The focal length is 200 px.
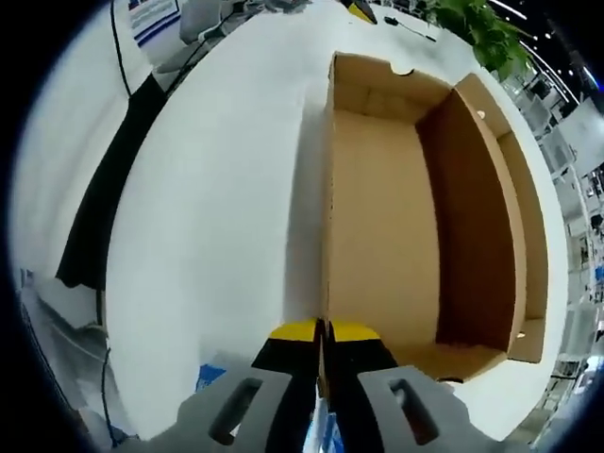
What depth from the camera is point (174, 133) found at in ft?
0.661

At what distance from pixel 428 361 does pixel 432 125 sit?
0.877 ft

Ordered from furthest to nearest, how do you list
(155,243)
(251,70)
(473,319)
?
(251,70) > (155,243) > (473,319)

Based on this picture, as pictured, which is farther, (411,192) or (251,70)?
(251,70)

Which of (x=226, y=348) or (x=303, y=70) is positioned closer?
(x=226, y=348)

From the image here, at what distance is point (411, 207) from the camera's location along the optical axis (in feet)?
0.656

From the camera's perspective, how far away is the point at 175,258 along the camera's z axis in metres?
0.165

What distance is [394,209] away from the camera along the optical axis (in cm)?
19.7

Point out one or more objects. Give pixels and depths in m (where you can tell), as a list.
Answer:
- shoe box [415,217]: 0.198 m
- lid [527,226]

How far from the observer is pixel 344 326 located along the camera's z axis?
0.093 m

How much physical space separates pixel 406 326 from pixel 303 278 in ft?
0.371

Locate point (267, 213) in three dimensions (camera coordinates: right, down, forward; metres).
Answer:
(-0.047, -0.015, 0.186)

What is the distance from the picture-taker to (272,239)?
0.591ft

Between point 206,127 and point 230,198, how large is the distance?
12.0 cm

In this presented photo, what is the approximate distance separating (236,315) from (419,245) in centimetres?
19.3

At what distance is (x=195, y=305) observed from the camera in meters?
0.156

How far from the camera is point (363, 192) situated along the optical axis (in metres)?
0.198

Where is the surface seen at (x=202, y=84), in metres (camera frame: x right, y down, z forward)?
(-0.198, -0.251, 0.232)
